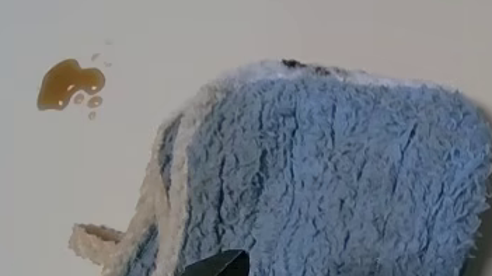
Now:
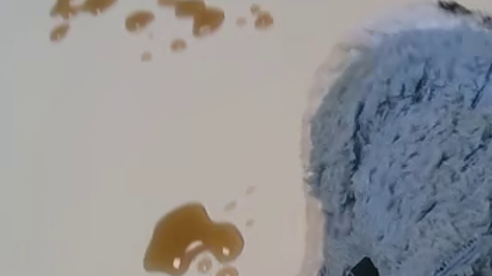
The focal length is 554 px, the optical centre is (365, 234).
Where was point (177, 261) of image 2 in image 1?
[61, 101]
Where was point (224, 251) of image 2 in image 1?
[93, 88]
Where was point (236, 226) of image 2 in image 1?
[99, 69]
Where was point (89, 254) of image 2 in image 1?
out of view
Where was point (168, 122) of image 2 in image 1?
[48, 7]
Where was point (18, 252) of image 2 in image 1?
out of view
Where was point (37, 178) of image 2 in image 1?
out of view
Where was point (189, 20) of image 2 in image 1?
out of view
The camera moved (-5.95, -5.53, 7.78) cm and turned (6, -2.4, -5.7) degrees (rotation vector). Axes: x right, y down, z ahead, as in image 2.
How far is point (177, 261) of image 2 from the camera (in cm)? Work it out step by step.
Same point in image 1: (61, 101)
Lens distortion: small
With the camera's turn undone = (61, 101) rotated by (-6, 2.4, 5.7) degrees = (108, 136)
Parallax in y = 136 - 261 = -125 px
Pixels from centre = 136 - 234 = -98 px
Depth = (focal length * move down - pixels from centre * move ahead) / parallax = (554 * (-5.53) - (-98) * 7.78) / (-125) = (-3063.62 - (-762.44)) / (-125) = -2301.18 / (-125) = 18.4 cm
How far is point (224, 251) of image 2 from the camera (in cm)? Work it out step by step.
Same point in image 1: (93, 88)
Lens distortion: small
With the camera's turn undone = (93, 88) rotated by (-6, 2.4, 5.7) degrees = (139, 127)
Parallax in y = 127 - 251 = -124 px
Pixels from centre = 127 - 234 = -107 px
Depth = (focal length * move down - pixels from centre * move ahead) / parallax = (554 * (-5.53) - (-107) * 7.78) / (-124) = (-3063.62 - (-832.46)) / (-124) = -2231.16 / (-124) = 18.0 cm
